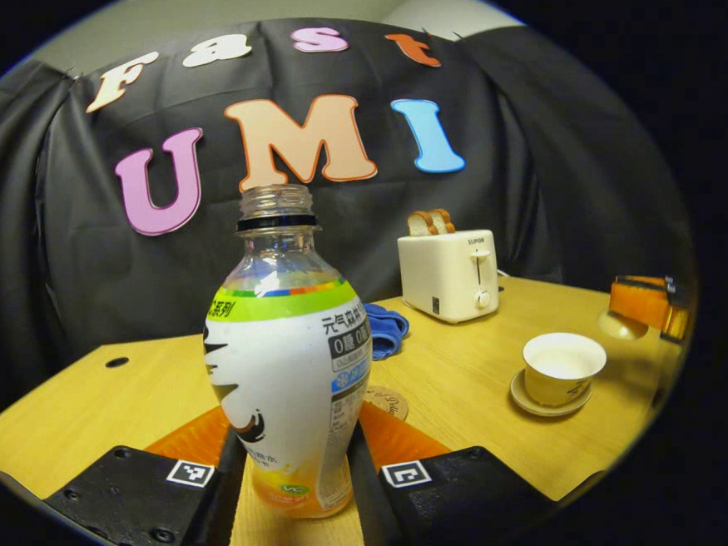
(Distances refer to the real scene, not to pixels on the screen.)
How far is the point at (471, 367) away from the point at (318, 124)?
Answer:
It comes to 71.9 cm.
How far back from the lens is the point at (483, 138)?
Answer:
Roughly 76.2 cm from the viewpoint.
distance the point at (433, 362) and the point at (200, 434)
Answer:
Around 31.1 cm.
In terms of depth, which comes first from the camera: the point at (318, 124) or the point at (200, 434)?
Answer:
Pretty sure it's the point at (200, 434).
